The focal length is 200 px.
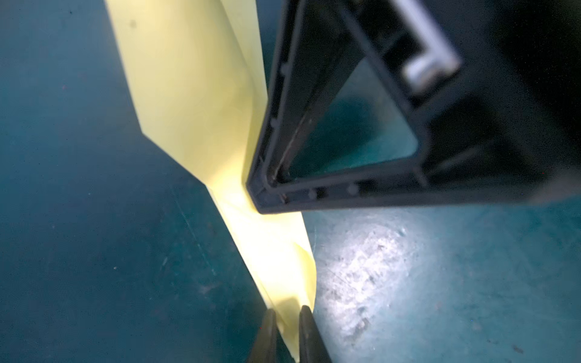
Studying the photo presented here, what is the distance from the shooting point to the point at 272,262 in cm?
9.9

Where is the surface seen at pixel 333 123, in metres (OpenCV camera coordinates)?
(0.023, -0.031, 0.105)

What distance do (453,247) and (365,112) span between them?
0.079 m

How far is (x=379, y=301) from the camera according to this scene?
10.1cm

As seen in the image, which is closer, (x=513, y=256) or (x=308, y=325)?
(x=308, y=325)

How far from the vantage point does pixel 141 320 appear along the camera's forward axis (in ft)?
0.321

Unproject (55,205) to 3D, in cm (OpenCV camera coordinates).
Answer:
(-11.5, 0.8, 10.0)

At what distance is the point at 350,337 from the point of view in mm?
99

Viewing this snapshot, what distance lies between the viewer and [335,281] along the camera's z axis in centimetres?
10.1

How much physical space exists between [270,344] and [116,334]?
3.26 inches

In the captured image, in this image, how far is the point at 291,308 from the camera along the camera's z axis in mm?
98

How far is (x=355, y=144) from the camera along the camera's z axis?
0.344ft

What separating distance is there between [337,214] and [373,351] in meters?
0.065

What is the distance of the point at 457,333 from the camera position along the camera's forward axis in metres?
0.102

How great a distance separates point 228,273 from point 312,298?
0.140 feet

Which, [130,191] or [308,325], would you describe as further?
[130,191]

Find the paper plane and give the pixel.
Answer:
(194, 94)
